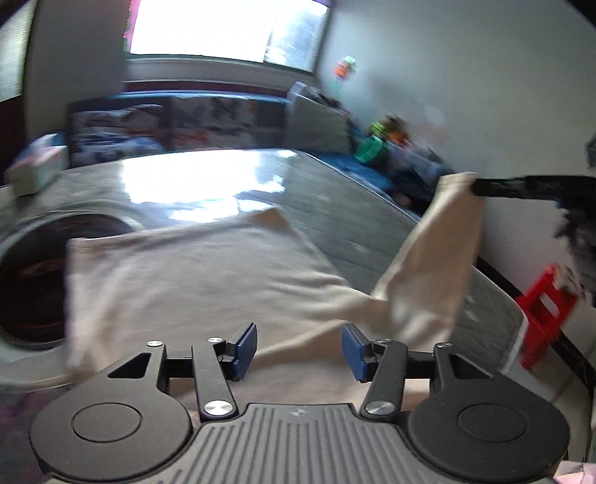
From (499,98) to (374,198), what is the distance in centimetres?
180.4

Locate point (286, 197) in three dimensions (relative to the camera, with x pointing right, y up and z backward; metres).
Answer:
(-0.026, 0.110, -0.472)

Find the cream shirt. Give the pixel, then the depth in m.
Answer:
(194, 272), 0.273 m

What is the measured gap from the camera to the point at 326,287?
0.968 feet

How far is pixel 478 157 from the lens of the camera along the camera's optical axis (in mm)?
1623

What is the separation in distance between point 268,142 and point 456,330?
2.072 metres

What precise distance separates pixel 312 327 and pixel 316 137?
2156 millimetres

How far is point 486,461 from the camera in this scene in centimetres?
3.5

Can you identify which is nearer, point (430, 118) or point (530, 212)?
point (530, 212)

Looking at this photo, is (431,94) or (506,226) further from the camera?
(431,94)

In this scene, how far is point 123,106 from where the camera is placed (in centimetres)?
132.0

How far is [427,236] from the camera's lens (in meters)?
0.257

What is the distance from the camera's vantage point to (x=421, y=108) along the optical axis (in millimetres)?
1891

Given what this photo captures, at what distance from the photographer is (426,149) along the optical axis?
5.793ft

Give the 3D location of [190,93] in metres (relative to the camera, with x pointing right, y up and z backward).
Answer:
(-0.787, 1.194, -1.602)

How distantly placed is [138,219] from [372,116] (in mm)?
2535

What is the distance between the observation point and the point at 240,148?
1.846 m

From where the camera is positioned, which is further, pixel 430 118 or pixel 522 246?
pixel 430 118
